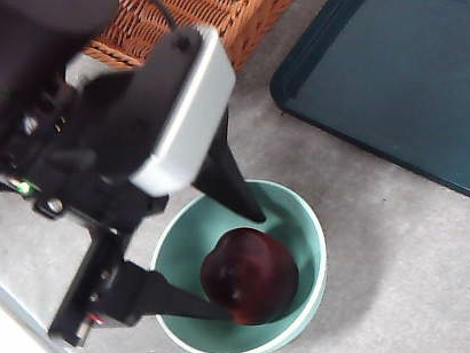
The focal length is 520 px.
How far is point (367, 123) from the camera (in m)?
0.391
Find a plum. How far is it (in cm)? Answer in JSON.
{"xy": [250, 269], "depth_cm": 30.8}
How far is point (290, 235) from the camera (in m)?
0.356
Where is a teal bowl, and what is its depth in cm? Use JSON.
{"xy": [192, 235], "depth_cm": 35.2}
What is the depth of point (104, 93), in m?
0.206
